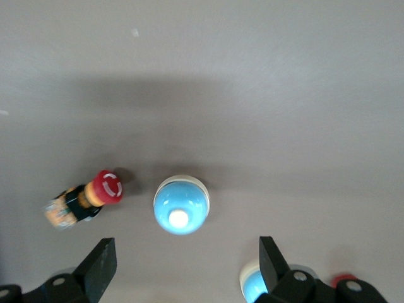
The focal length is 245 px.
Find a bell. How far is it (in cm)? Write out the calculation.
Position in the image: (180, 205)
Endpoints: (181, 175), (181, 234)
Size in the image = 234 - 175 = 59 px
Actual size ≈ 6.5 cm
Depth = focal length × actual size / size in the image = 245 × 6.5 / 59 = 27.0 cm
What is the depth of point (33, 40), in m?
0.247
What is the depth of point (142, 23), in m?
0.242
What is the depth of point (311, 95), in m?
0.259
